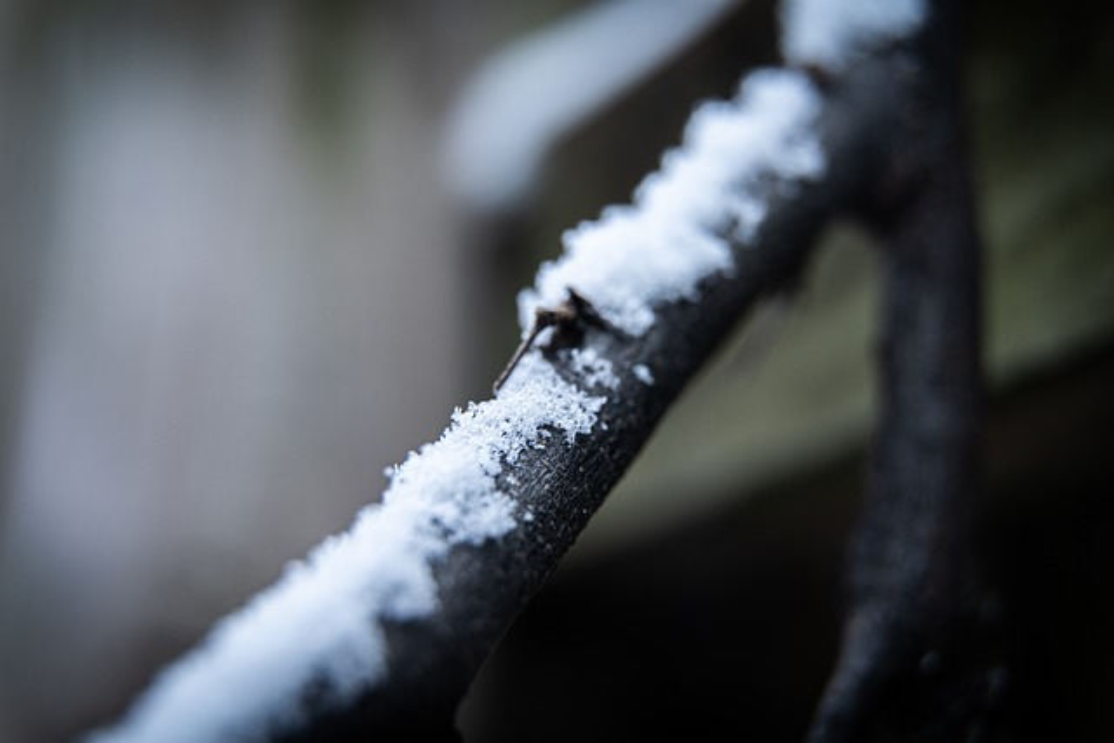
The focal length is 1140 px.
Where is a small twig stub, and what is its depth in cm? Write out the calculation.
Pixel: (561, 327)
Opposite edges: (493, 385), (590, 303)
Size in the image = √((590 - 493)² + (385 - 303)²) = 127 px
Physical size ≈ 1.4 cm
Depth = focal length · physical size / size in the image = 1140 · 1.4 / 127 = 12.6 cm
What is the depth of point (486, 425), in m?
0.11
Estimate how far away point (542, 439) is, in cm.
11.7
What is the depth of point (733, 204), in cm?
14.9
